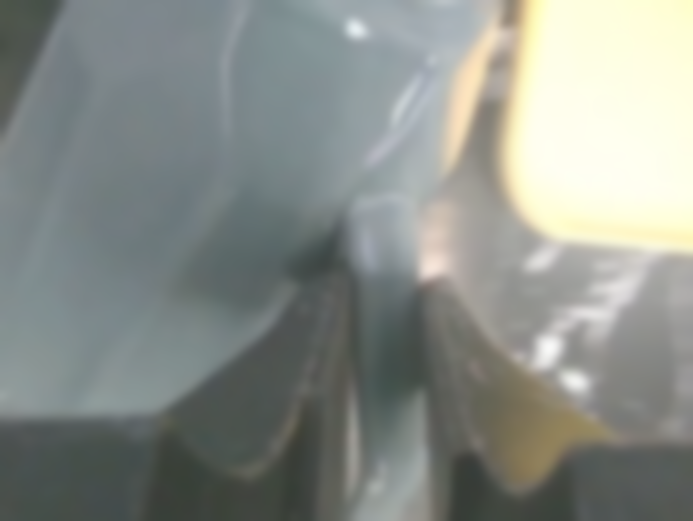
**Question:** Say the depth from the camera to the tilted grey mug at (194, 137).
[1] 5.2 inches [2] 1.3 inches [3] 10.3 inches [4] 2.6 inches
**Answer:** 1

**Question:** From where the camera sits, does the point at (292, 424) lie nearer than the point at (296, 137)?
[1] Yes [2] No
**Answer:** 1

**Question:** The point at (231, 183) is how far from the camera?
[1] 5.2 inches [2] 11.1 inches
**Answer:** 1

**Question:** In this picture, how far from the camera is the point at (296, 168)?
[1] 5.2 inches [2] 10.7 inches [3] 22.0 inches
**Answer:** 1

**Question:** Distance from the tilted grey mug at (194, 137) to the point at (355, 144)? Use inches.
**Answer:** 1.0 inches

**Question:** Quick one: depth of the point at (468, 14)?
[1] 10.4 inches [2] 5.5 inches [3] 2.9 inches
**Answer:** 2

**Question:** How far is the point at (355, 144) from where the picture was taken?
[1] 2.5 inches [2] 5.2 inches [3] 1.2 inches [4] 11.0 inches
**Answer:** 2

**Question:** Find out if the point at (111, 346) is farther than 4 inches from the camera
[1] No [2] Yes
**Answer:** 2

